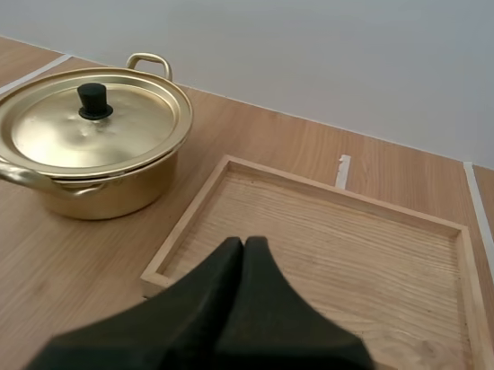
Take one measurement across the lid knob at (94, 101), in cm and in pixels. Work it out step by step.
Physical size: about 3.3 cm
Edges: (93, 82), (96, 120)
Apparent size = sqrt((96 - 93)^2 + (120 - 82)^2) = 38 px
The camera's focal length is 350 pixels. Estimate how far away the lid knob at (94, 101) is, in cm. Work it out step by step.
Depth = focal length * physical size / apparent size = 350 * 3.3 / 38 = 30.4 cm
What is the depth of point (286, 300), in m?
0.074
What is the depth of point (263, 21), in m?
0.433
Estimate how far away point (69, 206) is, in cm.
29.2
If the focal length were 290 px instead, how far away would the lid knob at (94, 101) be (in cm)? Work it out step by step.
Depth = focal length * physical size / apparent size = 290 * 3.3 / 38 = 25.2 cm
